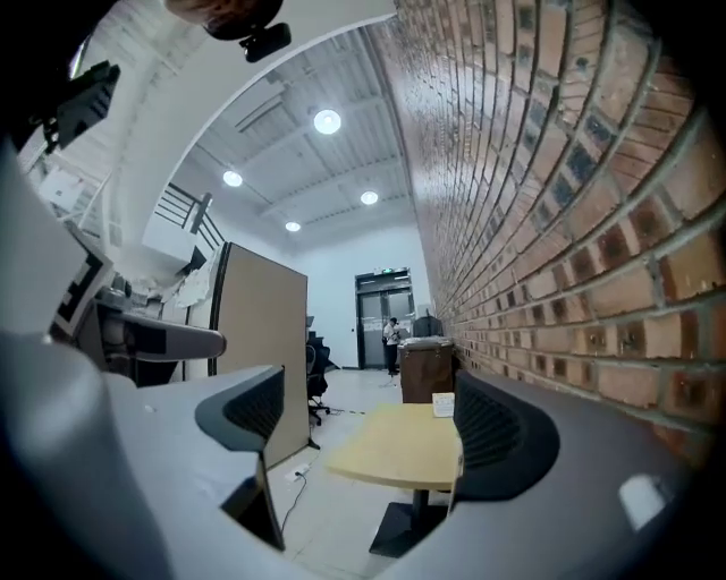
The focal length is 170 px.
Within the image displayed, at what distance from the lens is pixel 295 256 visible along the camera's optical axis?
6.964 meters

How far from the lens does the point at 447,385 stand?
3.446ft

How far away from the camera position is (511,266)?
0.404 metres

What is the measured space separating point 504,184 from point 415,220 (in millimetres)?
5665

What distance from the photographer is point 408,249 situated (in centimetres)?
533.8

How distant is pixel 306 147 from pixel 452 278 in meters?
4.735

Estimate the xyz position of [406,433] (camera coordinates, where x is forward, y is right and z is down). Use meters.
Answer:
(0.567, 0.168, 0.604)

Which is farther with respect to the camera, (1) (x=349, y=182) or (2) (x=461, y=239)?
(1) (x=349, y=182)

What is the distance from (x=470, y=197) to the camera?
59.6 centimetres

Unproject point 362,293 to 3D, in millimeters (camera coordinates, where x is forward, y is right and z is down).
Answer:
(5694, -117, 231)

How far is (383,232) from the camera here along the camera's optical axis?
5.766 meters

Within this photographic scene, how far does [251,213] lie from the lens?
16.975 ft

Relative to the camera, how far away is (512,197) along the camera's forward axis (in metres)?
0.318

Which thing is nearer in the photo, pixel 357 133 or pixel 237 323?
pixel 237 323

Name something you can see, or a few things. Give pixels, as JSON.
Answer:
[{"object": "table", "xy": [391, 448]}]

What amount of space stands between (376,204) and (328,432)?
21.664 feet

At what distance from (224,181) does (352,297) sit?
5646mm

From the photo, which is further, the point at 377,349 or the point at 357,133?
the point at 377,349
